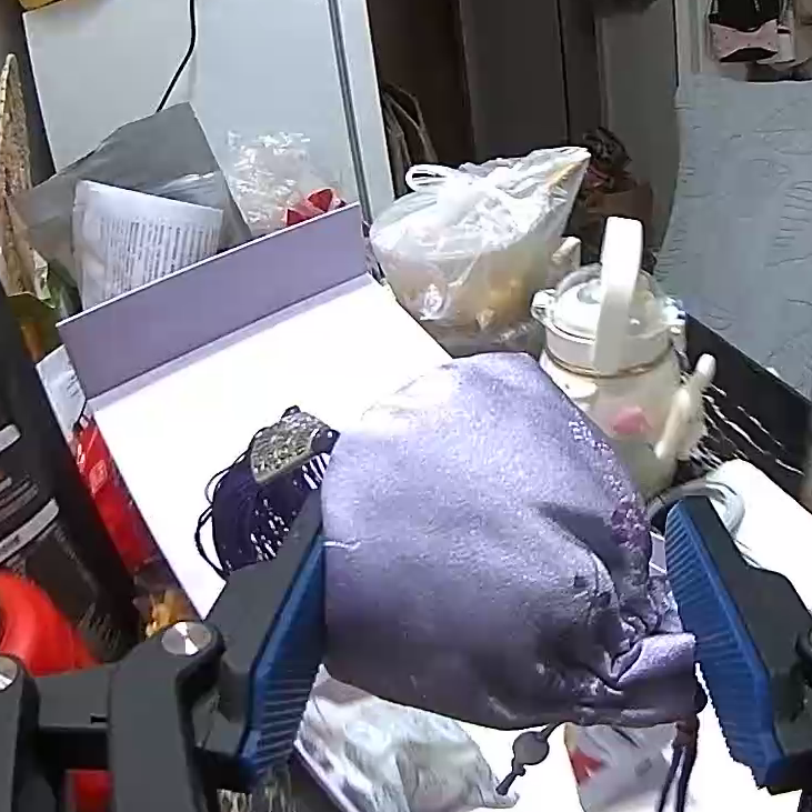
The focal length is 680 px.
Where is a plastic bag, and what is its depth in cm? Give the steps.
Position in the image: (472, 242)
Opposite edges: (375, 256), (560, 246)
Apparent size = √((560 − 375)² + (256 − 246)²) = 185 px
Physical size ≈ 14.4 cm
Distance from the camera = focal length × physical size ÷ apparent size = 680 × 14.4 ÷ 185 = 52.9 cm
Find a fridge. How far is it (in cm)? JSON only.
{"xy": [217, 76], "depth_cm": 86.6}
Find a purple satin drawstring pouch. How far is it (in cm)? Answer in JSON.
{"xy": [483, 542], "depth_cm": 9.6}
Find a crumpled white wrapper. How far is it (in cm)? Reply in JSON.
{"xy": [394, 759], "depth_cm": 24.5}
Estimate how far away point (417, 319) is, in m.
0.481
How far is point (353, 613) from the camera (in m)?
0.094
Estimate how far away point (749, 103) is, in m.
0.912
